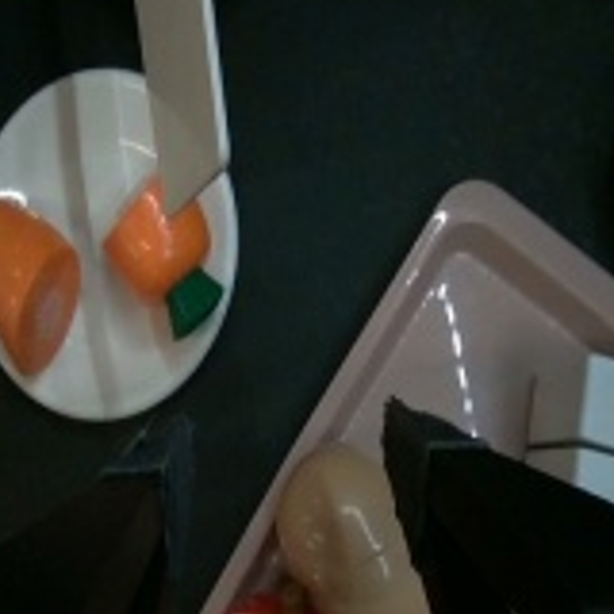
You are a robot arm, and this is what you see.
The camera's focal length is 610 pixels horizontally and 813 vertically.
1. Give me the range from the camera to the spot at (408,1). Round it.
about 25 cm
2. Give me the range from the camera to the pink tray seen at (496,285). Round it.
about 23 cm
3. Give me the range from the camera to the spot at (585,143). Round it.
about 25 cm
4. Give me the range from the camera to the spot at (404,305). Round it.
about 22 cm
5. Give me the range from the camera to the spot at (305,612). Round it.
about 19 cm
